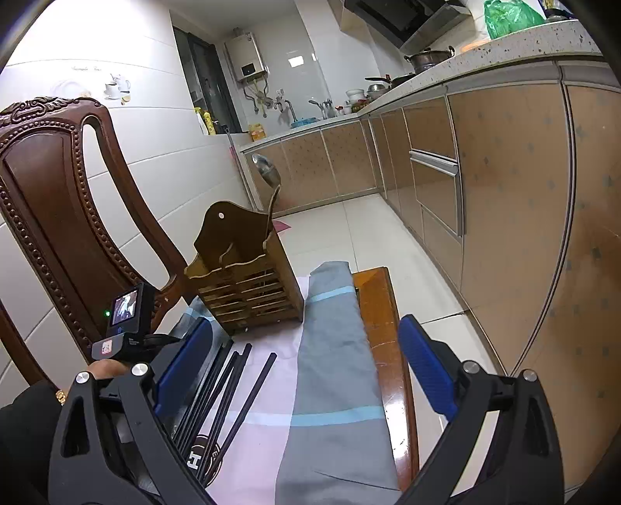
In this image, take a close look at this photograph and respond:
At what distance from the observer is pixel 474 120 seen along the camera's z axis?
386mm

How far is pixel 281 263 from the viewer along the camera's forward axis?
0.33 m

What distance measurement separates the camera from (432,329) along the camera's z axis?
729 millimetres

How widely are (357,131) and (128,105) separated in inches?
70.90

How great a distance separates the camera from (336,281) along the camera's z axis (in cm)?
40.3

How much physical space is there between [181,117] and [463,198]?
5.088 ft

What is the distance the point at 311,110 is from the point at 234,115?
0.87 m

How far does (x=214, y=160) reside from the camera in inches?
60.88

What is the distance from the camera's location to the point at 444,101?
18.95 inches

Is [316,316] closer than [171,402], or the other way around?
[171,402]

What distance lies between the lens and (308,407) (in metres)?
0.22

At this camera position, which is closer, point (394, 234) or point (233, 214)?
point (233, 214)

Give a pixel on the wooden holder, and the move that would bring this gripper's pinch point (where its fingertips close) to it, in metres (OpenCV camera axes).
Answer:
(248, 287), offset (-0.085, 0.013, 0.202)

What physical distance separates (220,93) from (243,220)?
8.235ft

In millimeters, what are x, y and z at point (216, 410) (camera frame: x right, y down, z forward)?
(-119, 206, 248)

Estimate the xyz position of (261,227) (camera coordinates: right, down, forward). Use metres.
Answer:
(-0.069, -0.037, 0.351)

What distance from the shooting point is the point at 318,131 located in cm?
195.0

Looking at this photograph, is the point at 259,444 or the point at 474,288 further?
the point at 474,288

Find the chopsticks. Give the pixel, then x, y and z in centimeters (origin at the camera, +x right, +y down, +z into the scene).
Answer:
(232, 388), at (-10.2, 18.4, 27.7)
